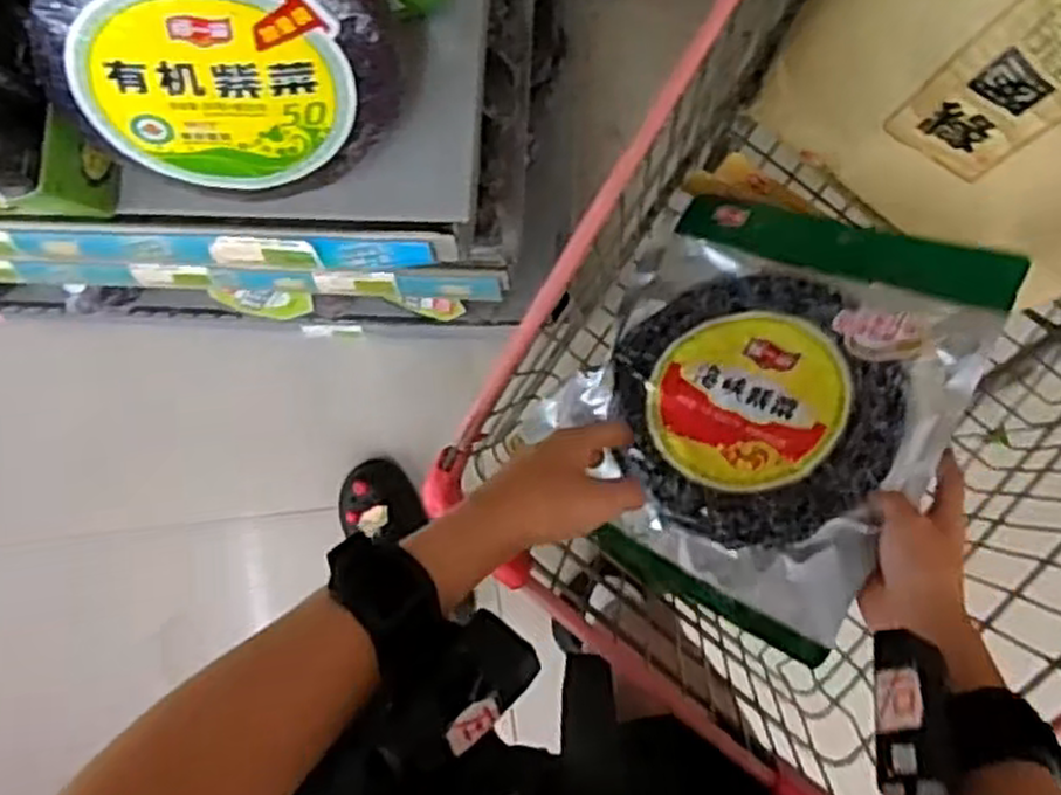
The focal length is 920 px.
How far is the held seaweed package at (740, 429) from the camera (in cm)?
67.1
